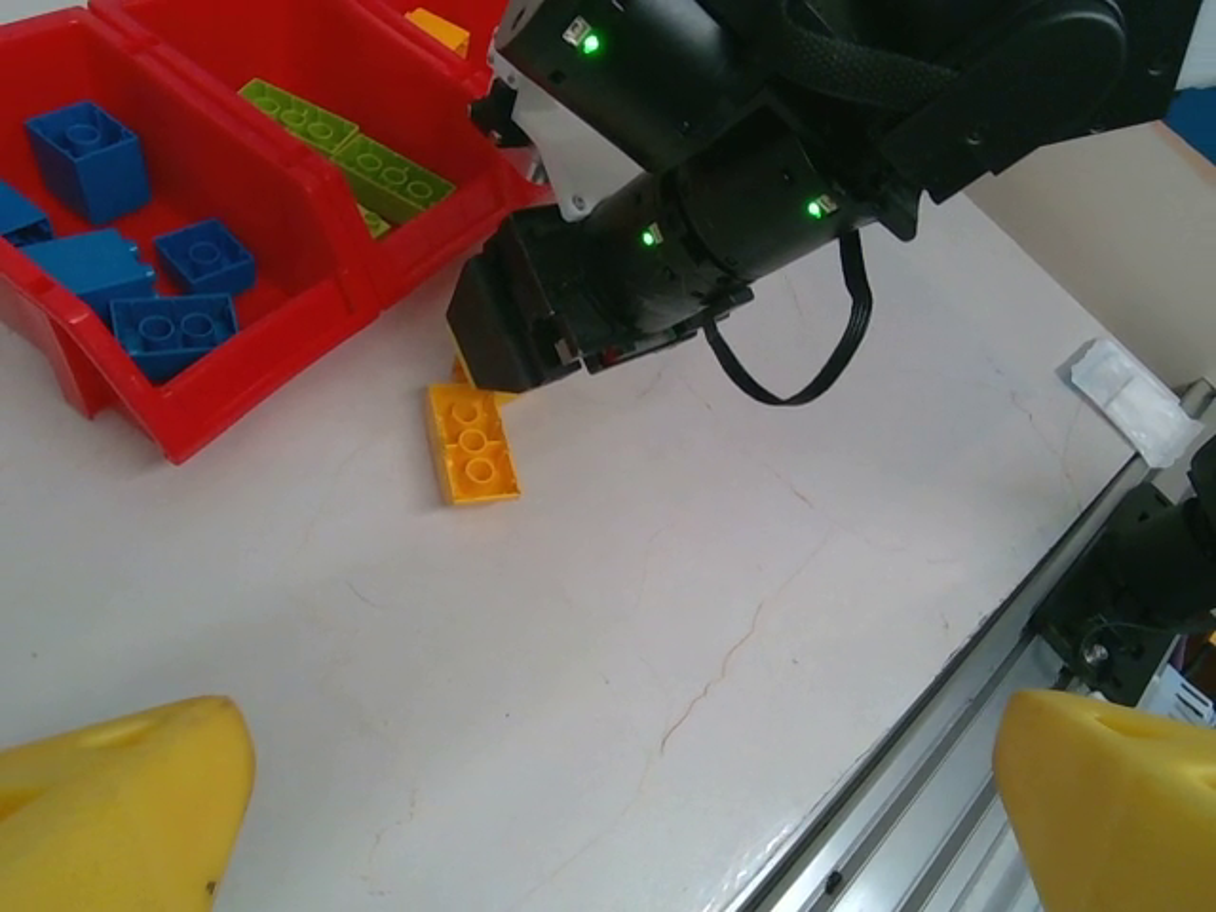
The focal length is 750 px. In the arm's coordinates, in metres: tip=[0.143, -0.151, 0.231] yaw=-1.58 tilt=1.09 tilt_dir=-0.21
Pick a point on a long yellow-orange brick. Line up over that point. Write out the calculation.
Long yellow-orange brick: at (472, 441)
Going straight down, the gripper lands at: (408, 886)
Offset right in the picture ≈ 0.000 m
Offset up in the picture ≈ 0.180 m
Picture right, in the arm's axes = (cos(yaw), sin(yaw)) = (cos(-1.58), sin(-1.58)) = (-0.009, -1.000)
Picture up, in the arm's axes = (-sin(yaw), cos(yaw)) = (1.000, -0.009)
Move = offset right * picture right + offset up * picture up = 0.000 * (-0.009, -1.000) + 0.180 * (1.000, -0.009) = (0.180, -0.002) m
New position = tip + move = (0.143, -0.151) + (0.180, -0.002) = (0.323, -0.153) m
Distance to move = sqrt(0.180^2 + (-0.002)^2) = 0.180 m
Lined up already (within 0.02 m)? 0.180 >= 0.02, so no
